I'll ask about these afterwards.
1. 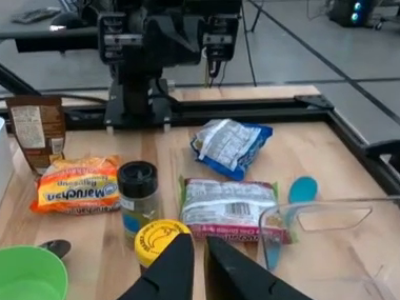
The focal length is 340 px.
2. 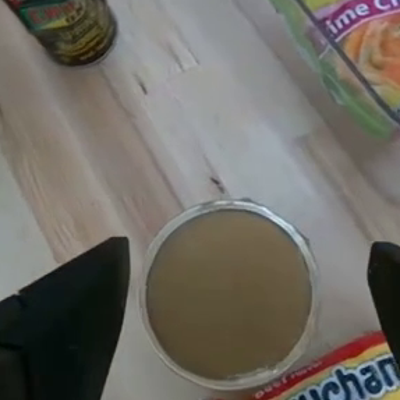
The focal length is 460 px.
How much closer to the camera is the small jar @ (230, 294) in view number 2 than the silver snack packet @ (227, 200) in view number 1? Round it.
0.28m.
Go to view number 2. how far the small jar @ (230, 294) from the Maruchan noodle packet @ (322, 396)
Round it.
~0.09m.
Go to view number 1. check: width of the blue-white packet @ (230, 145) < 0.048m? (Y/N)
N.
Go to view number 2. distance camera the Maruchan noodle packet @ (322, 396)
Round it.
~0.19m.
